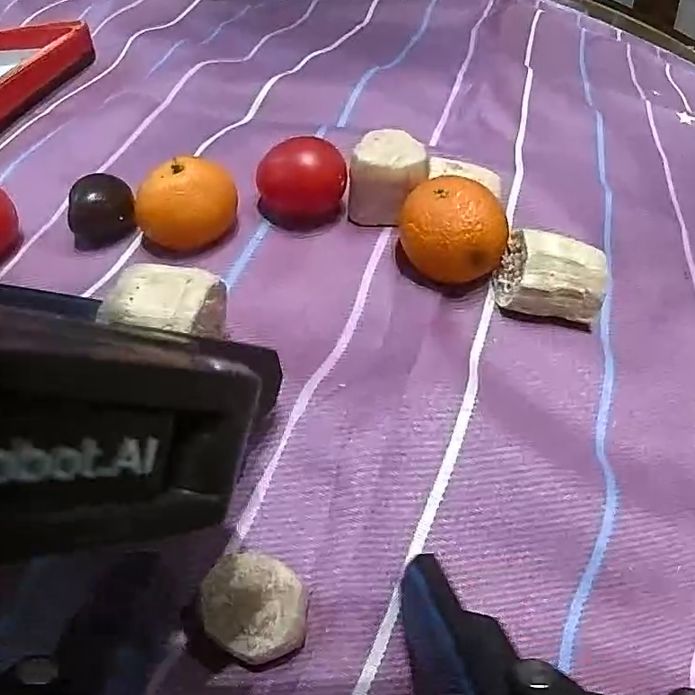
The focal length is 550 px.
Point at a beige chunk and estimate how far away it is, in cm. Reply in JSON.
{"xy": [252, 597], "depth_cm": 10.6}
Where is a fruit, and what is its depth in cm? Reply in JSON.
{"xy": [452, 221], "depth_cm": 15.3}
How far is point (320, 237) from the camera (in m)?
0.186
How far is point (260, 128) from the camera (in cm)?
22.6
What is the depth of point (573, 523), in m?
0.125
